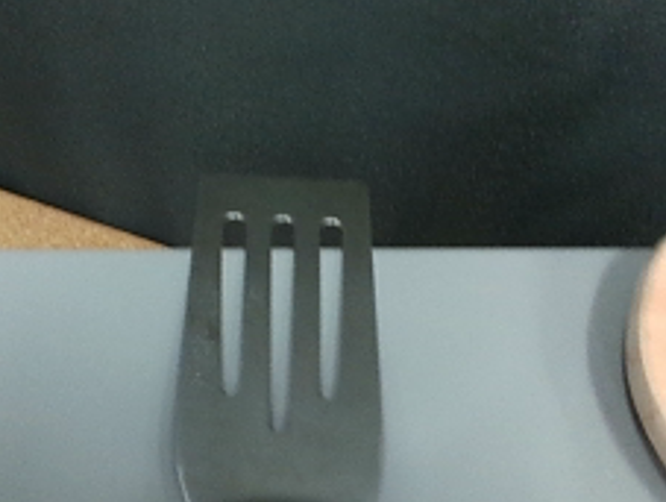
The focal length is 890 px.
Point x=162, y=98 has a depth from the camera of 41.9 cm.
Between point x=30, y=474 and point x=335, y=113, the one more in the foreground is point x=30, y=474.
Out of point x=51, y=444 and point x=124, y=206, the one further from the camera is point x=124, y=206.
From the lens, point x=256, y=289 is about 20.0 cm away.
